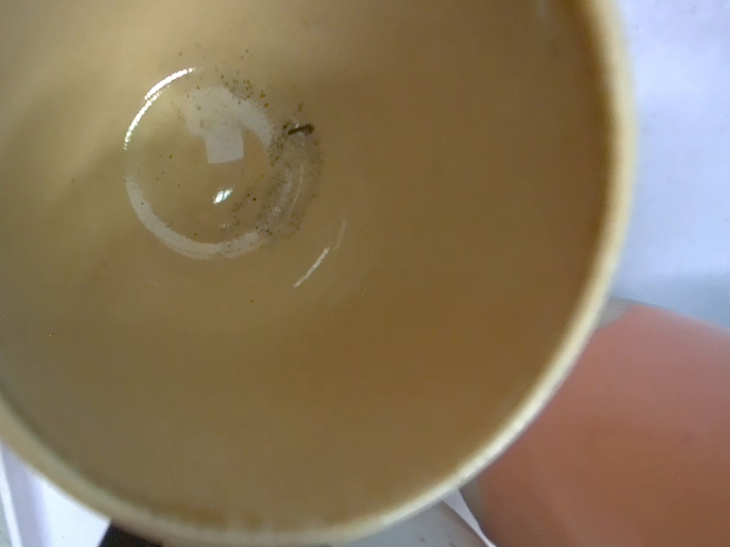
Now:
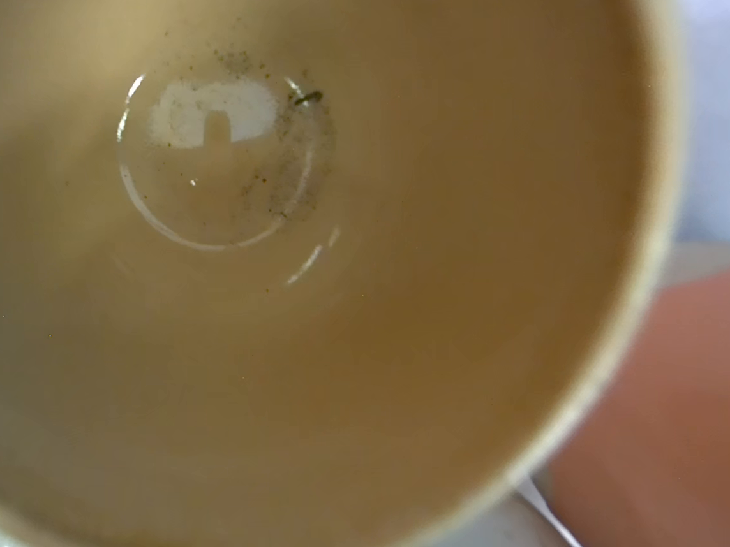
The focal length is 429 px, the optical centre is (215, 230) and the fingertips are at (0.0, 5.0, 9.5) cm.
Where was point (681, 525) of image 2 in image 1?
[591, 535]
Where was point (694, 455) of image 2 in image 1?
[600, 476]
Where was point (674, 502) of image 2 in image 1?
[586, 516]
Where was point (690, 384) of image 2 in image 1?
[596, 417]
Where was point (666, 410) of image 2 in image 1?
[579, 438]
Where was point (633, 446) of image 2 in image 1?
[555, 469]
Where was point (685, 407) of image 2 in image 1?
[593, 436]
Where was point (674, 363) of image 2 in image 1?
[583, 400]
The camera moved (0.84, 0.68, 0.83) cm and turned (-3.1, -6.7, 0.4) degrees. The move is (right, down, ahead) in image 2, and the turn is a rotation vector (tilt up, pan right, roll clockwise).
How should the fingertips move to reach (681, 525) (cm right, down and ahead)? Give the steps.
In image 1: (591, 535)
Lens distortion: small
Corrected for the turn = (591, 535) rotated by (3.1, 6.7, -0.4) degrees = (675, 532)
Shift in y = 532 − 525 = 7 px, too small to triangulate
Depth by eye ≈ 7.8 cm
Right of the camera ≈ 8.5 cm
Down from the camera ≈ 5.0 cm
Offset = (right, down, depth) − fingertips = (8.5, 5.0, 7.8) − (0.0, 5.0, 9.5) = (8.5, 0.0, -1.7) cm
Between the fingers? no
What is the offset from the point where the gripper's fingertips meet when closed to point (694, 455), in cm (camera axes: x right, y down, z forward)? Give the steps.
In image 1: (600, 476)
Lens distortion: small, but non-square pixels can throw off triangulation
Depth by eye ≈ 7.9 cm
Right of the camera ≈ 8.8 cm
Down from the camera ≈ 3.9 cm
Offset = (right, down, depth) − fingertips = (8.8, 3.9, 7.9) − (0.0, 5.0, 9.5) = (8.8, -1.1, -1.6) cm
Between the fingers? no
